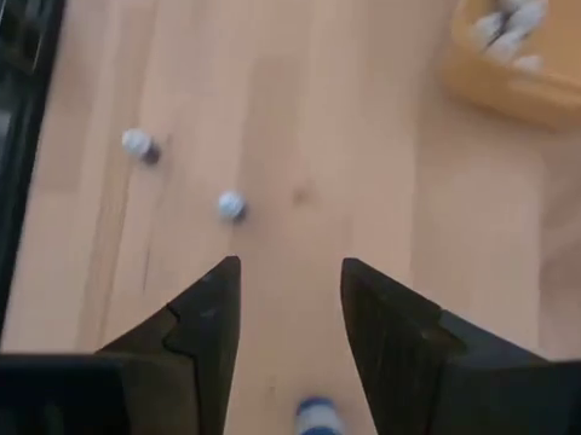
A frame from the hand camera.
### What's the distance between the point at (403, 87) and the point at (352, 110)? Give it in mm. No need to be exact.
I'd say 45 millimeters.

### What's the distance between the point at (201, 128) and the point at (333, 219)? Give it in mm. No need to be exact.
I'd say 136 millimeters.

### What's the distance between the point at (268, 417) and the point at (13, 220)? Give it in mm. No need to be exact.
I'd say 274 millimeters.

